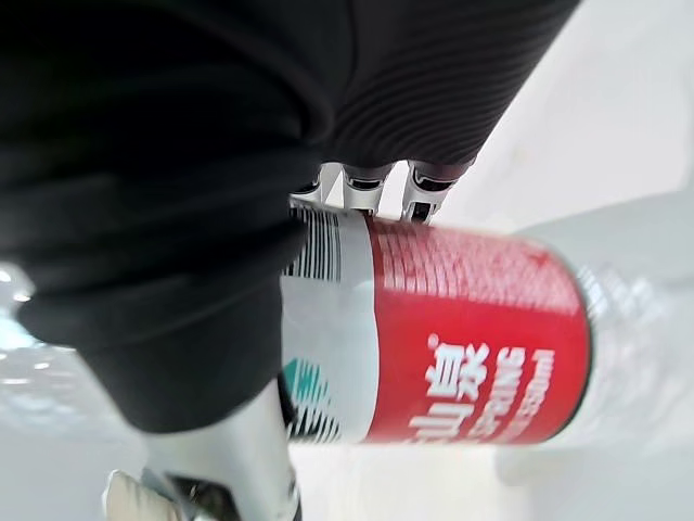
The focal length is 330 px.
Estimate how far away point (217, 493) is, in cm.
7.0
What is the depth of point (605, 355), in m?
0.10
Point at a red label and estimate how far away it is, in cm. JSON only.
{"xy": [483, 322], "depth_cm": 9.4}
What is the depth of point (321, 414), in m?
0.08
